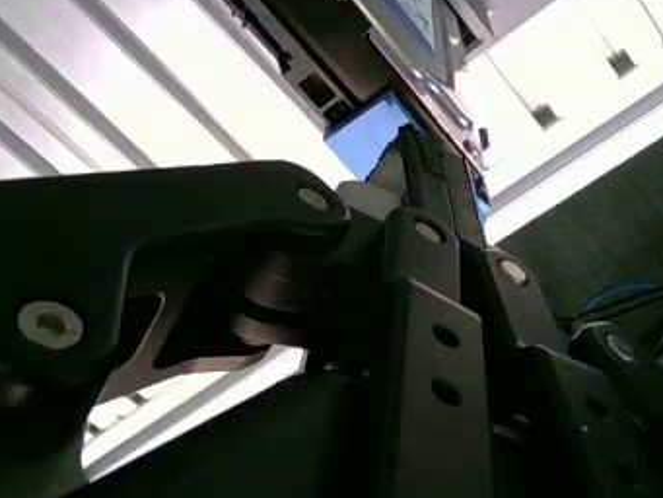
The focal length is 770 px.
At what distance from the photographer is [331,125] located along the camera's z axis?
183 mm

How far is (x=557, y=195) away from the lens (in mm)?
362

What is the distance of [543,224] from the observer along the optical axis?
1.331 meters

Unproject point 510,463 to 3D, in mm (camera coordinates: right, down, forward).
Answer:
(20, 24, 86)

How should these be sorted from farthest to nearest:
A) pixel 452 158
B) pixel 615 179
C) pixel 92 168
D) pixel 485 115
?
pixel 615 179 > pixel 92 168 > pixel 485 115 > pixel 452 158

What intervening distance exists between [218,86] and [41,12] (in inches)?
3.14

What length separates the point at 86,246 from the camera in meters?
0.087

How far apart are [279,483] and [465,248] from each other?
0.062m

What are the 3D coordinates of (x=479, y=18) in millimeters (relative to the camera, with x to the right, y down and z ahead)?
(54, -84, 276)

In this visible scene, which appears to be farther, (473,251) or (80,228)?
(473,251)

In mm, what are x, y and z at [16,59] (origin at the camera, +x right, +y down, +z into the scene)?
(-139, -84, 343)

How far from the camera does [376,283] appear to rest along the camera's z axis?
10.4cm

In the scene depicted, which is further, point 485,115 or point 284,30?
point 485,115

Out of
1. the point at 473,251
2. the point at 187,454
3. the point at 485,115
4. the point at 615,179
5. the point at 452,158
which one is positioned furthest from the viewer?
the point at 615,179

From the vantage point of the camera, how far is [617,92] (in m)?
0.333

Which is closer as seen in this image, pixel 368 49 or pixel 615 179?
pixel 368 49

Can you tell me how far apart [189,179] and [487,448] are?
0.172 ft

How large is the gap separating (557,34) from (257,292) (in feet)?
0.834

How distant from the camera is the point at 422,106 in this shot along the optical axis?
181mm

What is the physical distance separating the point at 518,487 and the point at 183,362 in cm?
5.2

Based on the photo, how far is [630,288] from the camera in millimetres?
1383

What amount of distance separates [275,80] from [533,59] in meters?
0.113

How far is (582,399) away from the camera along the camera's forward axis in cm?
9.0
